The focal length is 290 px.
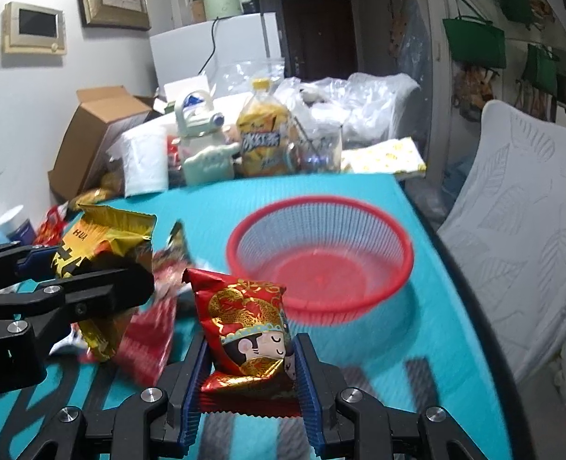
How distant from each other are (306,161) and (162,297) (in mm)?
346

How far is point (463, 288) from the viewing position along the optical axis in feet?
0.930

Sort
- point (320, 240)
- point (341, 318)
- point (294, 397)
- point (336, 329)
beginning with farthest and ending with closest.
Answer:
1. point (320, 240)
2. point (336, 329)
3. point (341, 318)
4. point (294, 397)

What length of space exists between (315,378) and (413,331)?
0.197 meters

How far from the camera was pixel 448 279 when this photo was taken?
0.283 meters

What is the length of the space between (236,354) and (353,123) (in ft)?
2.246

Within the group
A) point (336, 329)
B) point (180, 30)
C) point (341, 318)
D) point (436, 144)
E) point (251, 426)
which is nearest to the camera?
point (251, 426)

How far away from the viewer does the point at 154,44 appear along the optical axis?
0.905m

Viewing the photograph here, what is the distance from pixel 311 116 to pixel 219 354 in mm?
530

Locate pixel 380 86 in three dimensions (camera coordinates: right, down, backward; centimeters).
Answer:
(27.7, -40.3, -69.5)

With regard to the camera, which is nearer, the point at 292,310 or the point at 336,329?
the point at 292,310

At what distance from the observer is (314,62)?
3.385 metres

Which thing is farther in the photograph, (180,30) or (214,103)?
(180,30)

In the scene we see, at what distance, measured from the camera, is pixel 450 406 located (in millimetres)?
166

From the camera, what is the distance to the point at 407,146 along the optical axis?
51.7cm

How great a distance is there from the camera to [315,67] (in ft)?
11.229

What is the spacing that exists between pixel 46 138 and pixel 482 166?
101.8 cm

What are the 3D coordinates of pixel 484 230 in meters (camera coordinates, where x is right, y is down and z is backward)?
(0.420, -0.014, -0.487)

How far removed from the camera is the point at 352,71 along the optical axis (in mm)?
3385

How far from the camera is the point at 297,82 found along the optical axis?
52.8 cm

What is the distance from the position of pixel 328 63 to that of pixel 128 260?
4032mm

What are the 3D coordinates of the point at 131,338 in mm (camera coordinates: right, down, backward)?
(-127, 89, -204)

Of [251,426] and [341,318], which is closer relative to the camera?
[251,426]
